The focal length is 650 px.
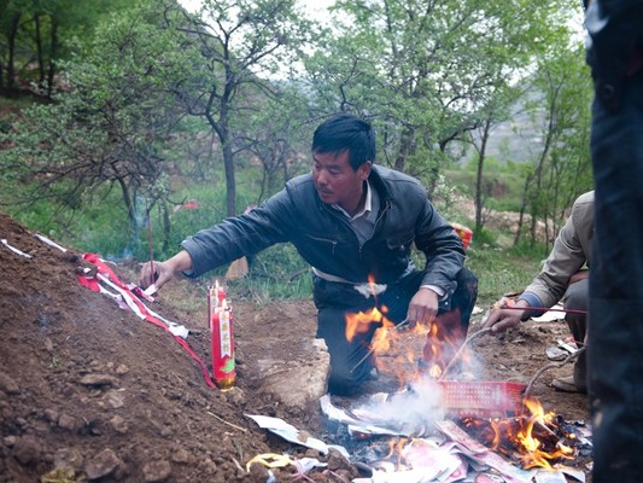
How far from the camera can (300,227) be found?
426 cm

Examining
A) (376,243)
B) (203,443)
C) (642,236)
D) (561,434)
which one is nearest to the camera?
(642,236)

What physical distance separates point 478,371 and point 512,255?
6214mm

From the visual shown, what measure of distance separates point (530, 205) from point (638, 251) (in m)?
10.5

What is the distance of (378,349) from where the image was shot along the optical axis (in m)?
4.66

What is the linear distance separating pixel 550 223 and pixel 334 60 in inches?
283

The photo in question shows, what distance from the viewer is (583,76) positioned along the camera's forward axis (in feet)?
33.8

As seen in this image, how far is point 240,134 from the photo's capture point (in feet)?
24.3

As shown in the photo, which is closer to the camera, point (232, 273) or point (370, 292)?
point (370, 292)

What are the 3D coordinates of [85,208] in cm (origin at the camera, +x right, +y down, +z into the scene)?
(-263, -37, 727)

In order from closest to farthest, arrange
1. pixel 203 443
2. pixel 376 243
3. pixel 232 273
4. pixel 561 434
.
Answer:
pixel 203 443 < pixel 561 434 < pixel 376 243 < pixel 232 273

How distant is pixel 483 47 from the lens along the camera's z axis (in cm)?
871

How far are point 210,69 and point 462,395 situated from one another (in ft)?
15.6

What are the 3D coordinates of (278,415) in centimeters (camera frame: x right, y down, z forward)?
(-23, 91, 339)

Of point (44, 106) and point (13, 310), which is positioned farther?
point (44, 106)

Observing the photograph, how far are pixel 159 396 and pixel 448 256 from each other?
7.03 feet

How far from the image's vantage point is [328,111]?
22.8ft

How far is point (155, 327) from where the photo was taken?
3597 millimetres

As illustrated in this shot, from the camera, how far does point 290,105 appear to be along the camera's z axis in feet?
22.5

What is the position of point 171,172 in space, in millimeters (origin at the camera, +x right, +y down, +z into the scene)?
(-2104, -976, 9160)

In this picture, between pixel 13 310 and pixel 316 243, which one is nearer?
pixel 13 310

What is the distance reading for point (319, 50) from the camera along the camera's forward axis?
22.3 feet

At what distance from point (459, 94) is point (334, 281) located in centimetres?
479
